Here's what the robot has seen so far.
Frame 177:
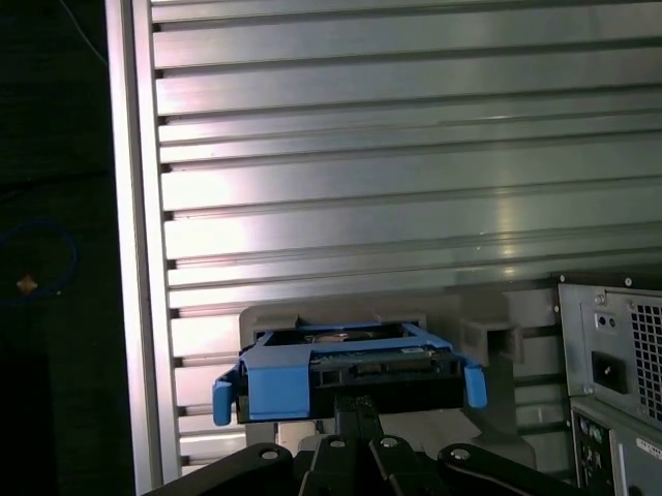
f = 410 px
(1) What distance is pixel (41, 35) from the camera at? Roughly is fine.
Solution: ~1.15 m.
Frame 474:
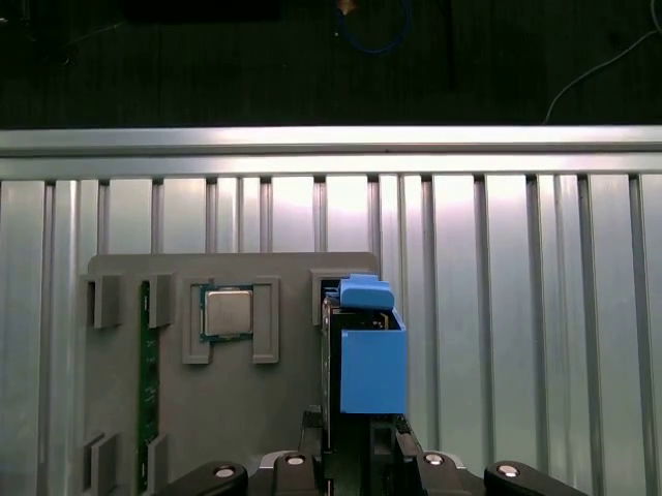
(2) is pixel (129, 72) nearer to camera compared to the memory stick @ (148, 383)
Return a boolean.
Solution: False
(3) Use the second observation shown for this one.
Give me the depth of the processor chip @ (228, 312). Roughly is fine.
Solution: ~0.28 m.
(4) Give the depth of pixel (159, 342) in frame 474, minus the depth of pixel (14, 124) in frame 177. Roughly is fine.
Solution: -0.85 m.
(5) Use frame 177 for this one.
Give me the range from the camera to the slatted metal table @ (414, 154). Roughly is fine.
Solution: ~0.34 m.
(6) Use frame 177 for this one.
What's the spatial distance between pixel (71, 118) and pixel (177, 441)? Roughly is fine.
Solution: ~1.14 m.
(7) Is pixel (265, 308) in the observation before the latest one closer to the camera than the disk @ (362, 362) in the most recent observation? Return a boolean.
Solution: False
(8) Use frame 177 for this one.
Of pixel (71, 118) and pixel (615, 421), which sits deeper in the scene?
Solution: Pixel (71, 118).
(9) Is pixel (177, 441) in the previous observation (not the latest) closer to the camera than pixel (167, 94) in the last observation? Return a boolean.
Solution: True
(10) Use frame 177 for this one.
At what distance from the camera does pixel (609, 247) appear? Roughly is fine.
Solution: ~0.34 m.
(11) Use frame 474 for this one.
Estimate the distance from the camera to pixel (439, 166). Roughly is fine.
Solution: ~0.30 m.
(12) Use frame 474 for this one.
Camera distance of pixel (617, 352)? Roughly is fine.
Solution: ~0.30 m.
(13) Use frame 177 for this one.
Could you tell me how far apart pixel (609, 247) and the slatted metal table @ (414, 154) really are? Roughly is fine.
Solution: ~0.18 m.
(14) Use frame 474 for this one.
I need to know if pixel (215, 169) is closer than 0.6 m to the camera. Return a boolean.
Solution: True
